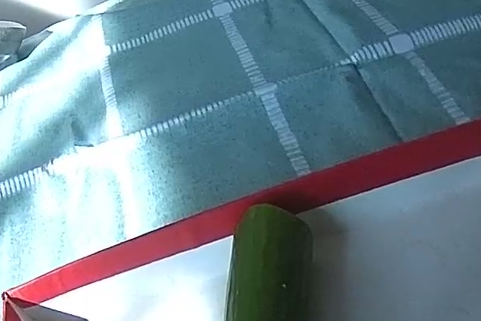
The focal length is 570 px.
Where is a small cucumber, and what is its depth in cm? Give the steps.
Pixel: (270, 260)
Opposite edges: (225, 304), (308, 309)
Apparent size = sqrt((308 - 225)^2 + (309 - 304)^2) = 83 px
Physical size: about 3.1 cm
Distance = focal length * physical size / apparent size = 570 * 3.1 / 83 = 21.3 cm
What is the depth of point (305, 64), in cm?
33.6
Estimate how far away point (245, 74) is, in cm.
33.9
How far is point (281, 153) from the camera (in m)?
0.296
